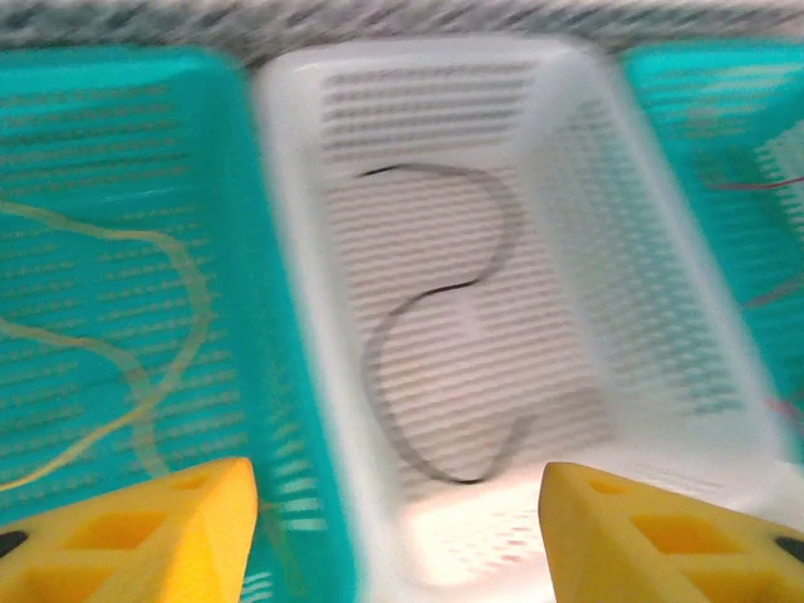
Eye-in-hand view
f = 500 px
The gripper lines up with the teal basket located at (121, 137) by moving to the left.
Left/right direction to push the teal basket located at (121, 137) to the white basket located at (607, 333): right.
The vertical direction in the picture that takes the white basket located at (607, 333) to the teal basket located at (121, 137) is up.
